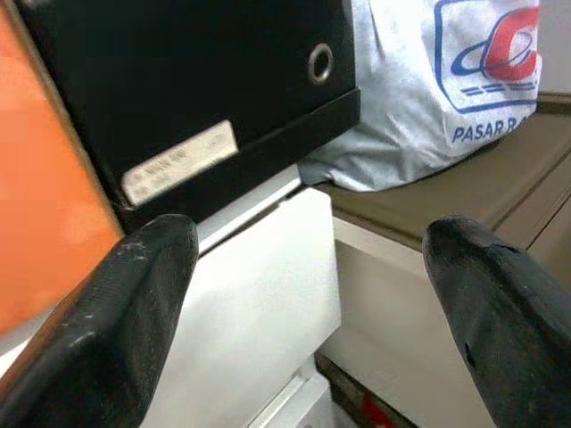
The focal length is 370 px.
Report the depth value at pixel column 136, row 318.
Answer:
I'd estimate 0.062 m.
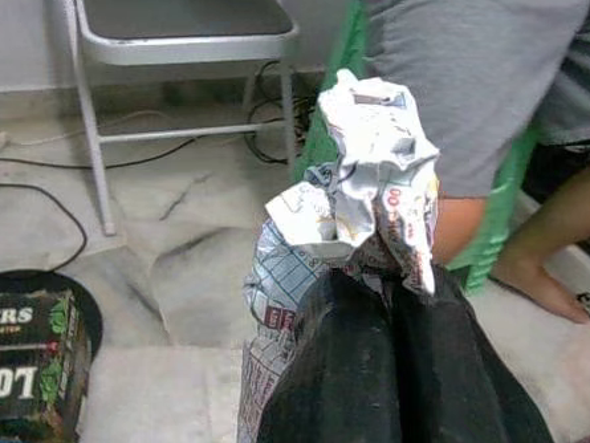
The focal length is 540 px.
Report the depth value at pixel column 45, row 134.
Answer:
I'd estimate 1.234 m.
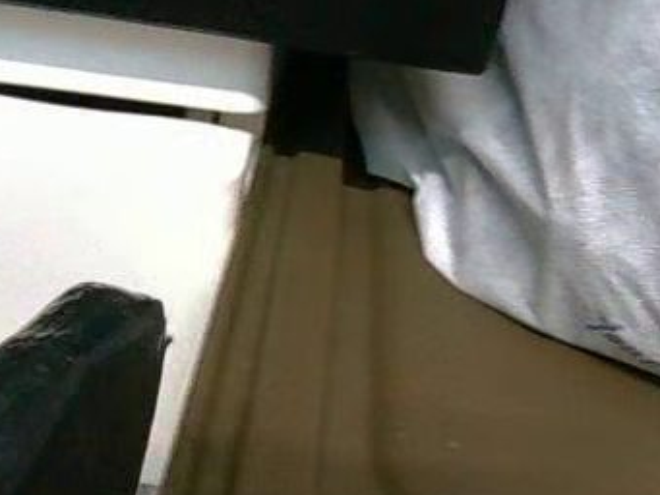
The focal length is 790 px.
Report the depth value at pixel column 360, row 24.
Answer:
I'd estimate 0.210 m.
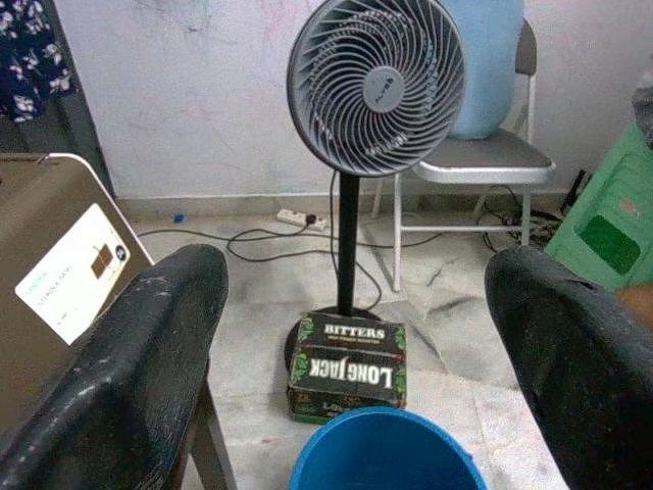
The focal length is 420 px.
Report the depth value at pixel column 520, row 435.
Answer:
I'd estimate 0.859 m.
